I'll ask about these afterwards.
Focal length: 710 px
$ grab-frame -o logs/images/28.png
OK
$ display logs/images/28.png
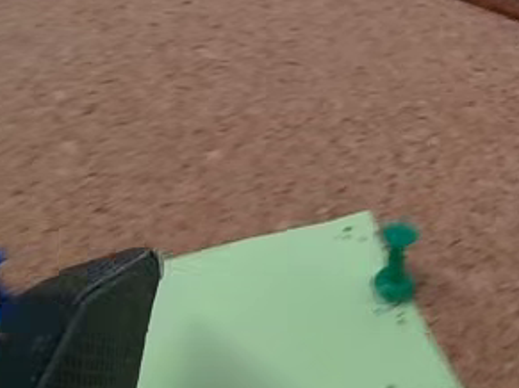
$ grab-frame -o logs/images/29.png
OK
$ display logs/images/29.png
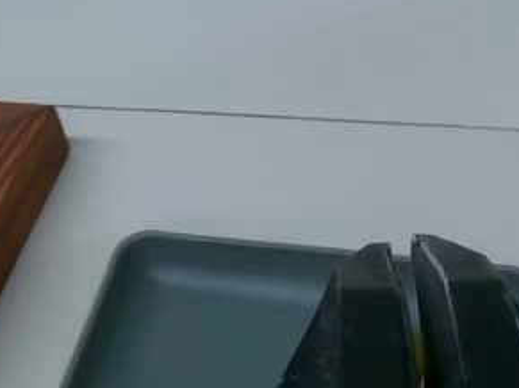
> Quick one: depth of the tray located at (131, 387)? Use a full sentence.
The camera is separated from the tray located at (131, 387) by 14.2 centimeters.
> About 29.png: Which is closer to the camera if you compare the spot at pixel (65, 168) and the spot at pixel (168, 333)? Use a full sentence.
Depth-wise, of the spot at pixel (65, 168) and the spot at pixel (168, 333), the nearer is the spot at pixel (168, 333).
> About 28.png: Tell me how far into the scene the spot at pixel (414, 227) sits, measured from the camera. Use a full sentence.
The camera's distance to the spot at pixel (414, 227) comes out to 13.9 centimeters.
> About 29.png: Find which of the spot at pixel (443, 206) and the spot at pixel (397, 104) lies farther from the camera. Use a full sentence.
Of the pair the spot at pixel (443, 206) and the spot at pixel (397, 104), the one farther out is the spot at pixel (397, 104).
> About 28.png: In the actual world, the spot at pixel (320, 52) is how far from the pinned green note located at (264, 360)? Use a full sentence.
The estimated distance from the pinned green note located at (264, 360) to the spot at pixel (320, 52) is 10.3 centimeters.
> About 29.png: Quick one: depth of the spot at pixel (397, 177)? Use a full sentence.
The spot at pixel (397, 177) is at a depth of 18.8 centimeters.
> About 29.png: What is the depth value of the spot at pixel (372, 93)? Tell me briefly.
The depth of the spot at pixel (372, 93) is 21.4 centimeters.
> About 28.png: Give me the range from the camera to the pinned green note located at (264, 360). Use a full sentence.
The camera's distance to the pinned green note located at (264, 360) comes out to 12.0 centimeters.
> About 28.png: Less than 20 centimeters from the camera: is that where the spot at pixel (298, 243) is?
yep
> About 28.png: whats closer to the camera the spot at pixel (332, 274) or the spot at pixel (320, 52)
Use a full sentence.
Between the spot at pixel (332, 274) and the spot at pixel (320, 52), the one that comes first in depth is the spot at pixel (332, 274).
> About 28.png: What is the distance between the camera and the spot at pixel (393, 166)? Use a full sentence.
Seen from the camera, the spot at pixel (393, 166) lies at a depth of 15.4 centimeters.
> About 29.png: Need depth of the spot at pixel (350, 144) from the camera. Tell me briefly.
The spot at pixel (350, 144) sits 19.7 centimeters from the camera.
